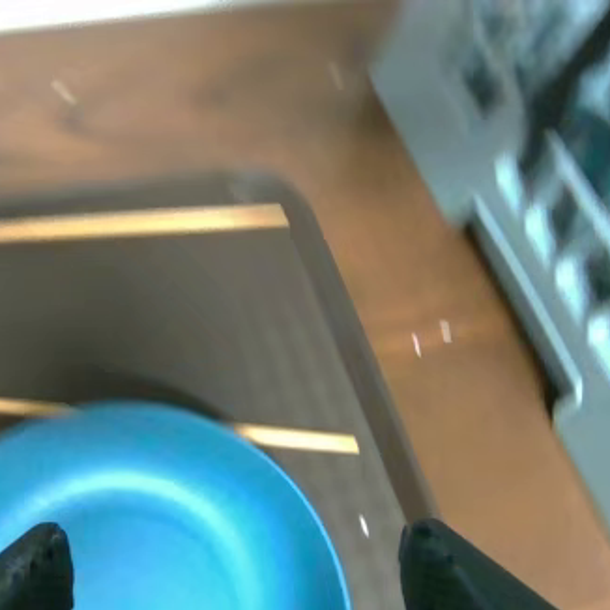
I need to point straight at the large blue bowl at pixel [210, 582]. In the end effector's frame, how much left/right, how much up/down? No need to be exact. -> left 14 mm / down 178 mm
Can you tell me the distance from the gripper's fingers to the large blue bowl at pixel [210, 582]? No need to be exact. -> 236 mm
